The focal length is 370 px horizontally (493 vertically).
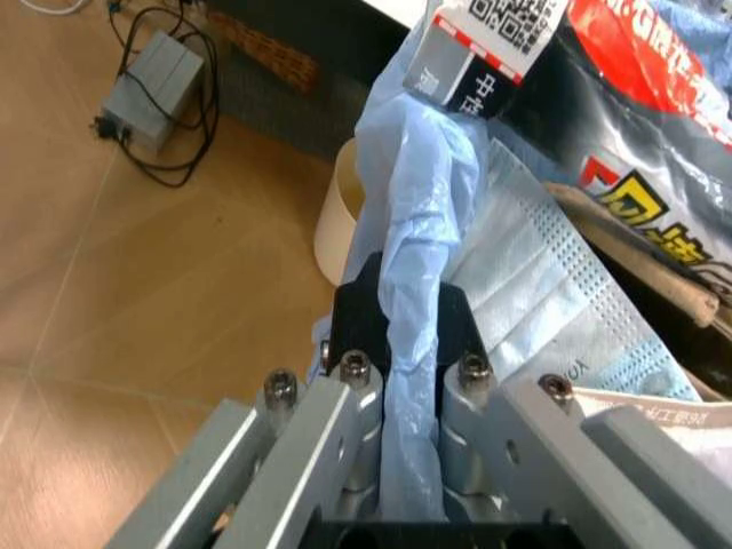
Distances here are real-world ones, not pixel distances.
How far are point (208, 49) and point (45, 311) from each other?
0.648 meters

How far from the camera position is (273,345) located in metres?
0.859

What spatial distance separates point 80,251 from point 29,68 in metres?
0.372

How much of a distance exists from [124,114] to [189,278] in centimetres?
32.5

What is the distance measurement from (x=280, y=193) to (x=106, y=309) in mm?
450

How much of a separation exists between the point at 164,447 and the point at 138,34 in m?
0.805

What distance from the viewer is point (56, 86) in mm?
852

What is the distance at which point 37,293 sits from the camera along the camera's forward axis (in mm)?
706

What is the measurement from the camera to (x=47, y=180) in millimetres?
778

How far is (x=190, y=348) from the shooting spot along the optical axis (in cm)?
78.6

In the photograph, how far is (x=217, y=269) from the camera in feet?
2.841

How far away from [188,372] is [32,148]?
1.621 feet

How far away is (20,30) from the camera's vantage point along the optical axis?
862 millimetres

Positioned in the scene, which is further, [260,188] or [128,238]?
[260,188]

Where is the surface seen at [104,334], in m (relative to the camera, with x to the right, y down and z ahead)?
(-0.512, 0.087, 0.729)

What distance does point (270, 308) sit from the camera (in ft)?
2.909

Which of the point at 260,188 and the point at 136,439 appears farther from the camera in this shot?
the point at 260,188

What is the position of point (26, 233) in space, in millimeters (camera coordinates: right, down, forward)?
(-669, -63, 732)

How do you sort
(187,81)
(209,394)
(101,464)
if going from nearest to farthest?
(101,464) → (209,394) → (187,81)

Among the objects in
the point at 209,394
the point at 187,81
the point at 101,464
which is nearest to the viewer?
the point at 101,464

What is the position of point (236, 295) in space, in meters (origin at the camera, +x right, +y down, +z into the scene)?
(-0.296, 0.034, 0.863)

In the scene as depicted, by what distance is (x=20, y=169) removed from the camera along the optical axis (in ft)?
2.508

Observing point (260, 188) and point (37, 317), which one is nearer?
point (37, 317)
